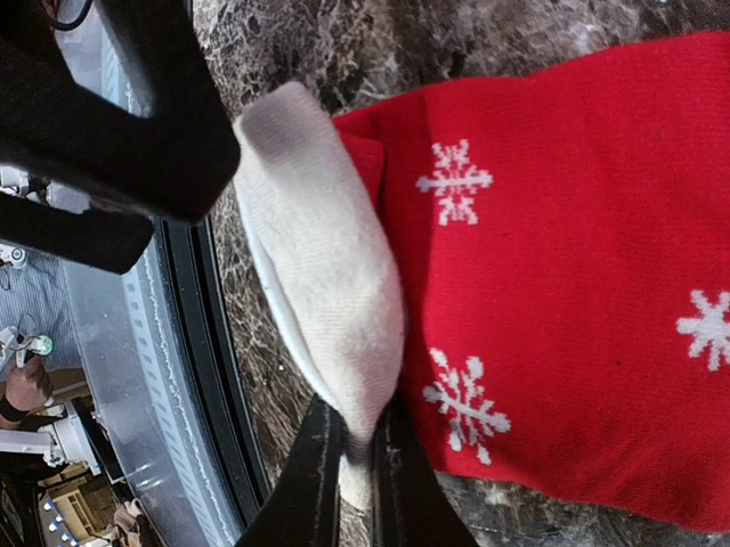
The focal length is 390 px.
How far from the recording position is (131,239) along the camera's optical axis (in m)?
0.078

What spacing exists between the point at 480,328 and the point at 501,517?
0.173 ft

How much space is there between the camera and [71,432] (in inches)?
26.58

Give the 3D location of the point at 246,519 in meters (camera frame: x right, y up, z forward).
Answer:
(-0.058, -0.133, 0.178)

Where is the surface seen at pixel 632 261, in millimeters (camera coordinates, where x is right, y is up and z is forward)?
(38, 2, 44)

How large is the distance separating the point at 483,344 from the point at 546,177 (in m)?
0.029

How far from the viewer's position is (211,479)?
190 mm

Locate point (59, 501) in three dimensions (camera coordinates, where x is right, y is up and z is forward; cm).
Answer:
(-330.9, -256.7, 302.8)

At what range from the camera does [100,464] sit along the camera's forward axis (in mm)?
676

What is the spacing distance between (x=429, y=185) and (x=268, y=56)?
0.219 ft

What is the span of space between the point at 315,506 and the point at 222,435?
139 mm

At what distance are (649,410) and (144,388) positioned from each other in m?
0.273

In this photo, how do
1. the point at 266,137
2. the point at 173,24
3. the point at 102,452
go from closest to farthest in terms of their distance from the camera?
the point at 173,24, the point at 266,137, the point at 102,452

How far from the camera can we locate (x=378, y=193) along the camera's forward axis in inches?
2.86

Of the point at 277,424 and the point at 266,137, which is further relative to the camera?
the point at 277,424

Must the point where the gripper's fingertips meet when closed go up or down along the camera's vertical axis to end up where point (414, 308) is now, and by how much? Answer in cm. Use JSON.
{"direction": "up", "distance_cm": 2.4}

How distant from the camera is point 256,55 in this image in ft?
0.327

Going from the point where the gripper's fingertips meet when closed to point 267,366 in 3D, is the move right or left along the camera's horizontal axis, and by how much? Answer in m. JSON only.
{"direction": "left", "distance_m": 0.030}

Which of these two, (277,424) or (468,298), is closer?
(468,298)

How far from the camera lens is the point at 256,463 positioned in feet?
0.494

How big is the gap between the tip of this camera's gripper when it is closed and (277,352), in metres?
0.047

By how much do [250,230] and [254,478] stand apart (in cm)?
13.4

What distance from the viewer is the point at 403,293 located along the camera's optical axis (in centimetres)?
7.2

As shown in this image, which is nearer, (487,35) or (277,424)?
(487,35)

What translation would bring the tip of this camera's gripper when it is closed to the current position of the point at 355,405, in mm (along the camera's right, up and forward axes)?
(-1, 6, -12)

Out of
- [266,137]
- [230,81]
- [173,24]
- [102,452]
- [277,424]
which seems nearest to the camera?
[173,24]

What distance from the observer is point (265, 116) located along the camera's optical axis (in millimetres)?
64
